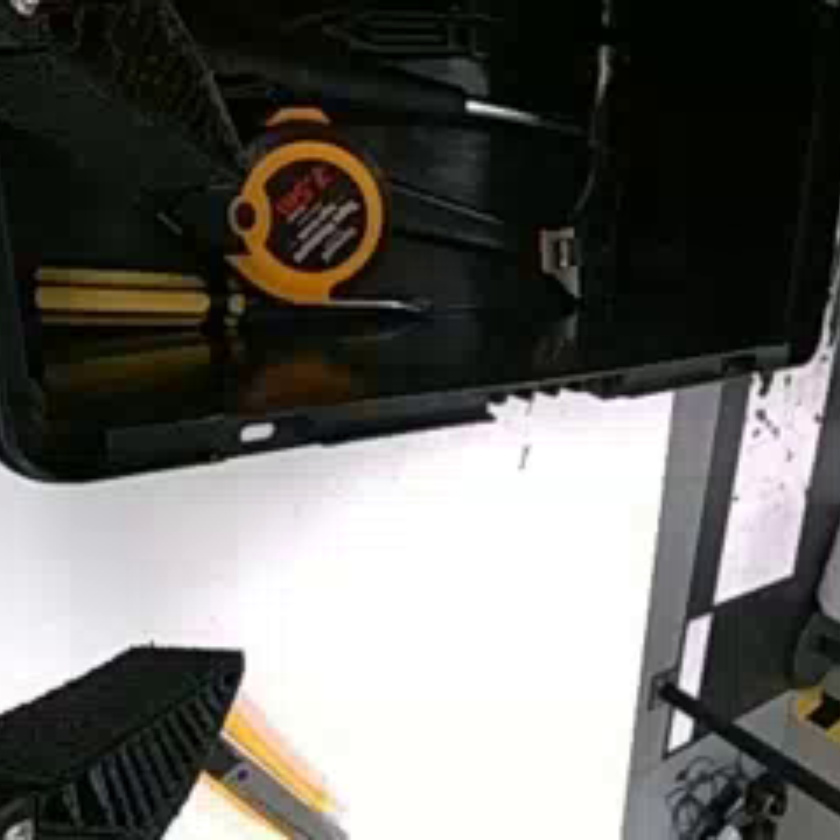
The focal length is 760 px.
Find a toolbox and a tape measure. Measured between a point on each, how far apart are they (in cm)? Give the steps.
Toolbox: pixel (596, 246), depth ≈ 46.5 cm
Tape measure: pixel (306, 211), depth ≈ 32.1 cm
Gap in the image plane ≈ 13.6 cm
Depth gap = 46.5 − 32.1 = 14.4 cm
Distance = √(gap in the image plane² + depth gap²) = √(13.6² + 14.4²) = 19.8 cm
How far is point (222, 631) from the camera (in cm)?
37.9
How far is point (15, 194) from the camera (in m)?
0.278
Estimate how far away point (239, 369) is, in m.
0.269
